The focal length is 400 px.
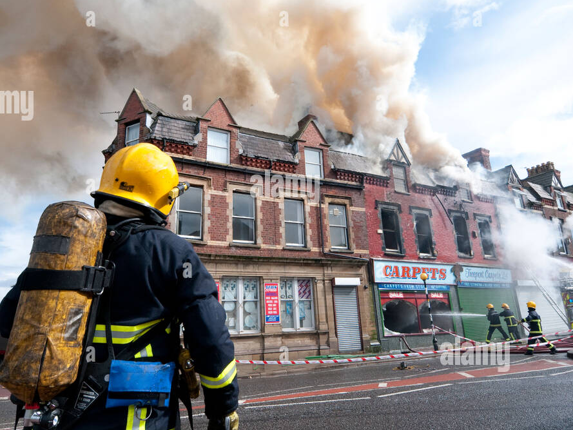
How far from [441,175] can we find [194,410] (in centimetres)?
1858

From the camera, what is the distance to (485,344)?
16.5 m

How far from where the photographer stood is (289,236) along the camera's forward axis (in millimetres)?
16466

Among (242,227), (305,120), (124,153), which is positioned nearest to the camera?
(124,153)

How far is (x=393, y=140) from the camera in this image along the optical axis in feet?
65.8

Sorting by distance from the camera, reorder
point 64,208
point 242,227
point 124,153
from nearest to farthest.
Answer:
point 64,208, point 124,153, point 242,227

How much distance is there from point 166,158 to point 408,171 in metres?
19.3

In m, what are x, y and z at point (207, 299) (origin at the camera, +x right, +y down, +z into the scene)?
(-0.36, 0.38, 1.79)

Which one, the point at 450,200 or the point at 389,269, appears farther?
the point at 450,200

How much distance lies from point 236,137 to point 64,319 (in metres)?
15.4

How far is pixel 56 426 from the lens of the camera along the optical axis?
4.96ft

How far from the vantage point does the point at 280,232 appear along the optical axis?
16027 mm

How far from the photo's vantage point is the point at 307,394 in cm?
732

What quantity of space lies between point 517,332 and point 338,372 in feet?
44.8

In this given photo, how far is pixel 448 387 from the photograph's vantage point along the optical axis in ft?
23.5

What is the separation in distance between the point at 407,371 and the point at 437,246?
11.0m

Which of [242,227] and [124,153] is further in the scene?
[242,227]

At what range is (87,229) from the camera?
165 cm

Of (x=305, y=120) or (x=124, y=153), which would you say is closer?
(x=124, y=153)

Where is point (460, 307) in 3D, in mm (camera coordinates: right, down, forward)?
(8256, 4404, 19111)

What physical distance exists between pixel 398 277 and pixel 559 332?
36.1 feet

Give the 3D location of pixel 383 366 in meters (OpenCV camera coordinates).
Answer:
(2.82, 4.42, 11.73)

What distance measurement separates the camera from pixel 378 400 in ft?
20.8
